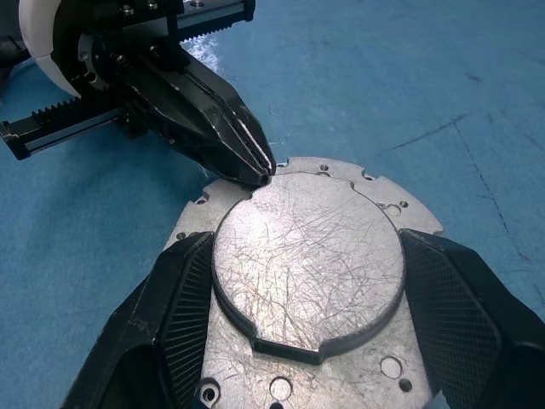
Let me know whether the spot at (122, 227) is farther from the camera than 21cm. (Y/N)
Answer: N
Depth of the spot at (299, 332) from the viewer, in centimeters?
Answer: ~8.2cm
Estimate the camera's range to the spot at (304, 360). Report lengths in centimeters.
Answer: ~8.2cm
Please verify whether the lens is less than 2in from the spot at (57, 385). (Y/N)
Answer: N
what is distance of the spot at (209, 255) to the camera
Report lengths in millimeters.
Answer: ~97mm
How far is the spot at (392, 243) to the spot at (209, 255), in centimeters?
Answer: ~5.4cm
